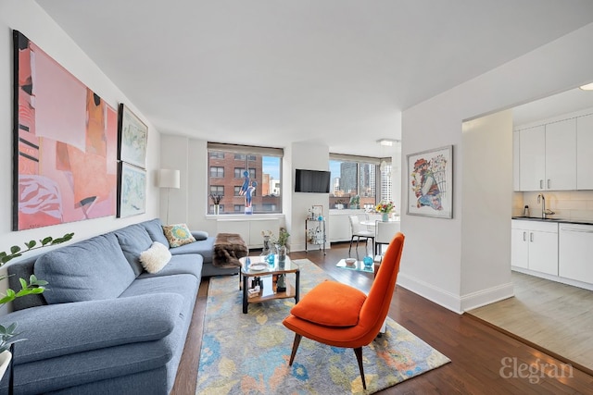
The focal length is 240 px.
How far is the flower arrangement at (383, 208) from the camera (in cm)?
411.1
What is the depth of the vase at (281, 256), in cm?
274.2
